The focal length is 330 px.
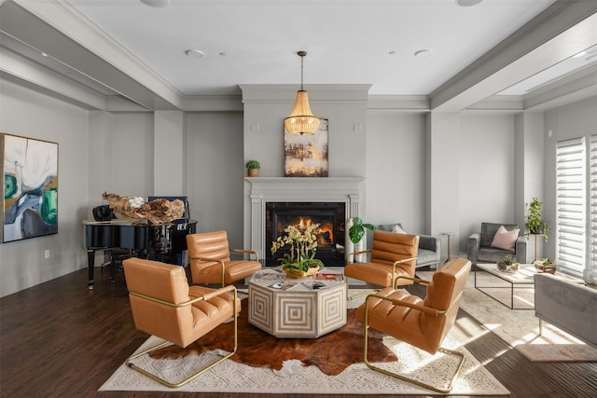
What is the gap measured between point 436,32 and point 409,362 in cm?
354

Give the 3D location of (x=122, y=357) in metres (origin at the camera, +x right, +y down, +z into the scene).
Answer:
(-1.59, 1.43, 3.00)

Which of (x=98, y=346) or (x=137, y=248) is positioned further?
(x=137, y=248)

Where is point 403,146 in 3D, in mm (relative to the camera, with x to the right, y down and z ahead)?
(2141, -1066, 6758)

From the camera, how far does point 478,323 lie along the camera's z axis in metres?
3.78

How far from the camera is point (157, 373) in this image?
8.92ft

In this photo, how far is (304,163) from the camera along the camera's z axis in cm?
586

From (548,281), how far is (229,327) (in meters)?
3.21

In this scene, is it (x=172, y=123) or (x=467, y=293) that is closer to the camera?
(x=467, y=293)

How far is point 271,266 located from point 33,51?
4.57 meters

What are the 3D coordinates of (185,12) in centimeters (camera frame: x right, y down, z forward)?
(-117, -193, 342)

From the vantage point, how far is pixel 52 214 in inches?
218

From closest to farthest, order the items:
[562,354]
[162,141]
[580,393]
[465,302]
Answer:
[580,393] → [562,354] → [465,302] → [162,141]

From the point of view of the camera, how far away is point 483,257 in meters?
5.95

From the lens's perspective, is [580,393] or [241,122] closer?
[580,393]

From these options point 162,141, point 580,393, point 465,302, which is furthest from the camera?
point 162,141

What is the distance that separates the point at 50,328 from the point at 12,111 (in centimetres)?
330

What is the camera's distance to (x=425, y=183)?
22.1 ft

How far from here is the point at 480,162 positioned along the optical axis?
22.1 ft

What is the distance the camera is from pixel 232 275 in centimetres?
422

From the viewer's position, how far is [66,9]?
327 centimetres

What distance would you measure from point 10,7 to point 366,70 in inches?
164

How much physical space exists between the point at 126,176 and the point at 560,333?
23.9ft
